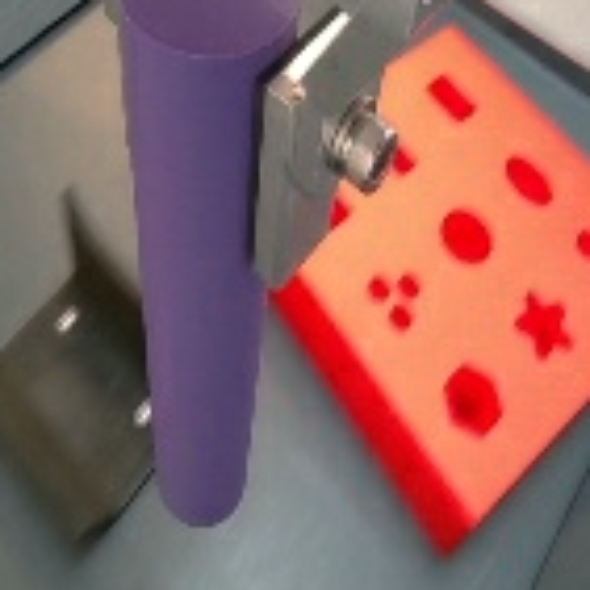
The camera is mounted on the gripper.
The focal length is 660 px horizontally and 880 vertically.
Is pixel (173,23) or is pixel (31,261) the farther one from the camera? Answer in a sentence.
Answer:
Between pixel (31,261) and pixel (173,23), the one that lies farther from the camera is pixel (31,261).
Is the camera more than 70 centimetres away from pixel (554,265)? Write 1 for yes and 0 for no.
Answer:
0
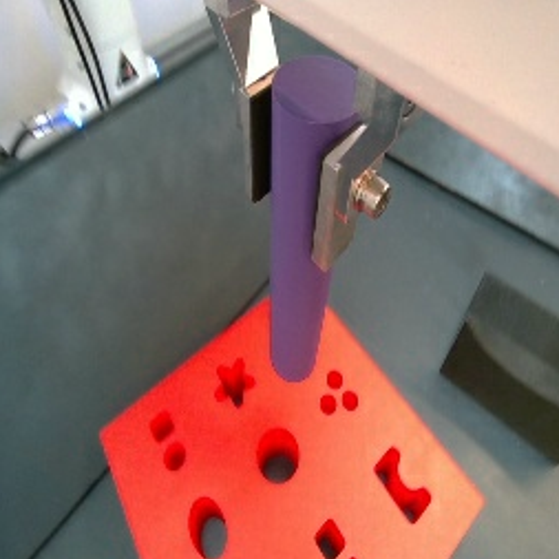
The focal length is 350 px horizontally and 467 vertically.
Is pixel (135,308) or is pixel (345,535) the farther one from the camera? Answer in a sentence.
Answer:
Between pixel (345,535) and pixel (135,308), the one that lies farther from the camera is pixel (135,308).
Is the camera more than 10 centimetres away from pixel (100,522)? Write 1 for yes and 0 for no.
Answer:
1
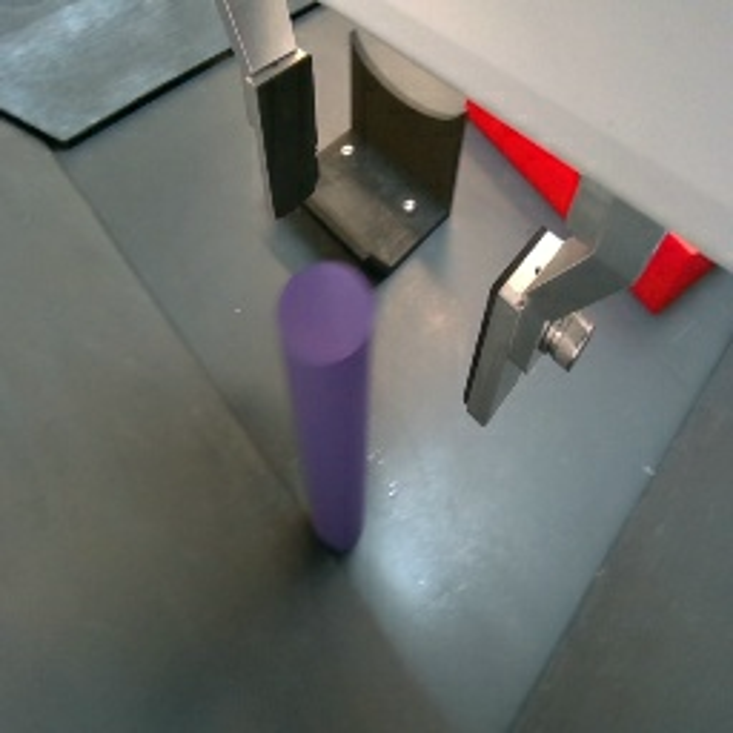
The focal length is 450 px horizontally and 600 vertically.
Is pixel (58,705) or is pixel (648,688) the farther one from the camera? Answer in a sentence.
Answer:
Between pixel (648,688) and pixel (58,705), the one that lies farther from the camera is pixel (648,688).
Is the camera more than 50 centimetres away from pixel (594,559)? Write 1 for yes and 0 for no.
Answer:
0
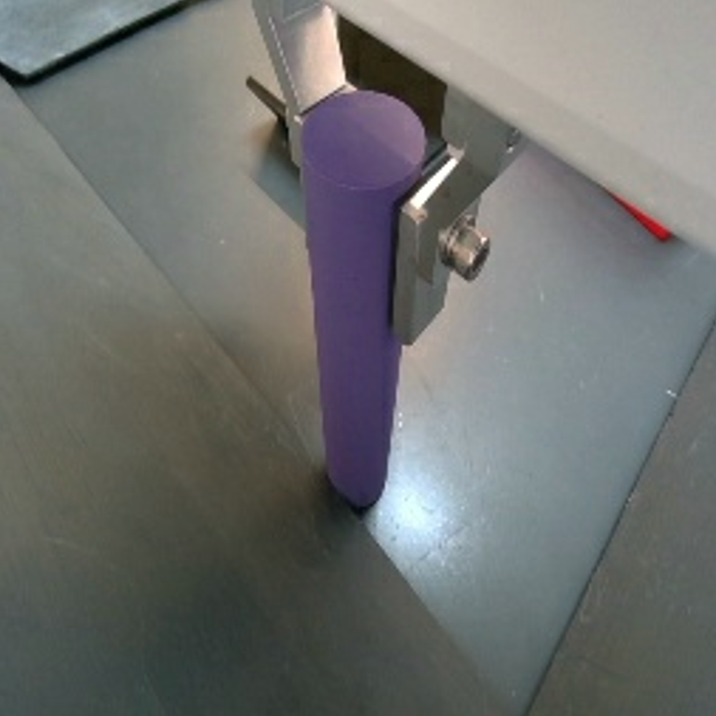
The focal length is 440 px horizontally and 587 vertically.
Is pixel (524,26) or is pixel (154,524) the farther one from the camera? Answer in a sentence.
Answer:
Between pixel (154,524) and pixel (524,26), the one that lies farther from the camera is pixel (154,524).
Is the camera more than 30 centimetres away from pixel (202,420)? Write 1 for yes and 0 for no.
Answer:
0
